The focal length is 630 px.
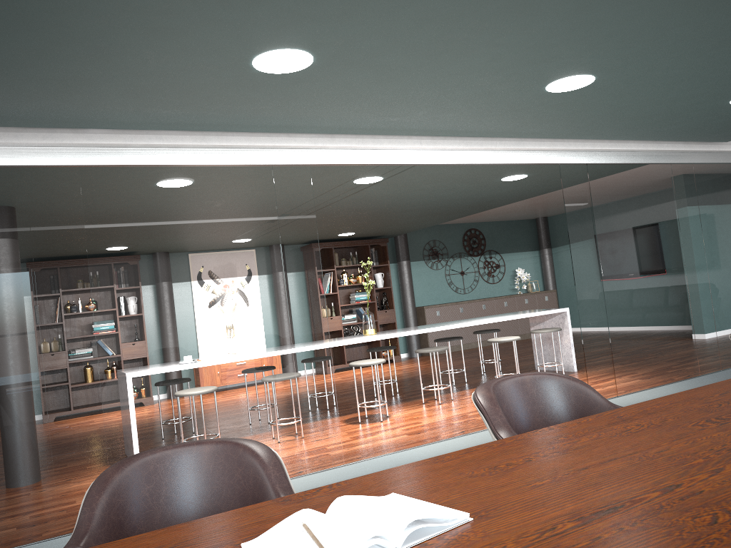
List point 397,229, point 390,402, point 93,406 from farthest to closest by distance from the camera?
point 397,229
point 390,402
point 93,406

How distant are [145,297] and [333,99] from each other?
1.40 meters

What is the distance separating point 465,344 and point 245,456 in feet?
31.7

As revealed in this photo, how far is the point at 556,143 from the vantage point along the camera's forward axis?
4.60 m

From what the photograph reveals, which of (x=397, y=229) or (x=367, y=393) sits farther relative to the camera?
(x=397, y=229)

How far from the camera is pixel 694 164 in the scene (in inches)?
215

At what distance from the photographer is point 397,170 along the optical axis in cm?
506

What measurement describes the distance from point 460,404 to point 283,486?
458cm

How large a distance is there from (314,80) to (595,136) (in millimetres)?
2655

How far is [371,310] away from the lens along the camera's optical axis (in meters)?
10.1

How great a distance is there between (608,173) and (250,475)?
14.3 feet

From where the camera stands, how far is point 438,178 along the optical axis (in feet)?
18.3

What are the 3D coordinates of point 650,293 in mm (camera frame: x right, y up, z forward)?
(2276, -157, 5052)

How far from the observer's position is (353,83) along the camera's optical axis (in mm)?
2912

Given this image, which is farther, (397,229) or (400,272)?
(400,272)

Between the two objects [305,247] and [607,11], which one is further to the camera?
[305,247]

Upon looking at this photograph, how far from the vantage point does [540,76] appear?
313cm

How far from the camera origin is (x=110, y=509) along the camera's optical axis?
127 centimetres

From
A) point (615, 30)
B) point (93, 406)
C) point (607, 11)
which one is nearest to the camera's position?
point (607, 11)

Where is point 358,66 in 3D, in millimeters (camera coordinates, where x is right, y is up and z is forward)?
(-32, 887, 2700)

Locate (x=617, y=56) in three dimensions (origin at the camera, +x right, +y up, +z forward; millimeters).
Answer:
(1179, 1018, 2966)

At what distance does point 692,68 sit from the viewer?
3.28 m

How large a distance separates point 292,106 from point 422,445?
7.22 ft
